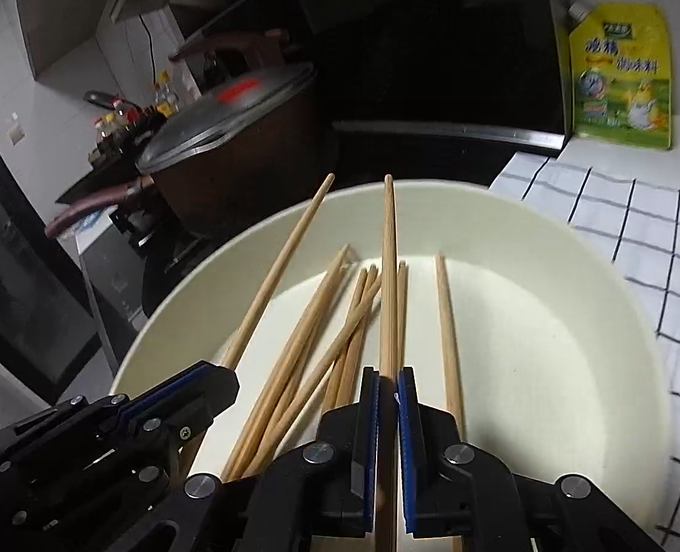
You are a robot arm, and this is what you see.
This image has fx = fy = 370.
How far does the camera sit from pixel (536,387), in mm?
164mm.
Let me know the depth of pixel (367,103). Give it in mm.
540mm.
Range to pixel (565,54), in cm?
30.3cm.
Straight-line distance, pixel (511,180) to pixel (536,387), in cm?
21.8cm.
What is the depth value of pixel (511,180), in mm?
313mm.
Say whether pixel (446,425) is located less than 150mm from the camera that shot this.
Yes.
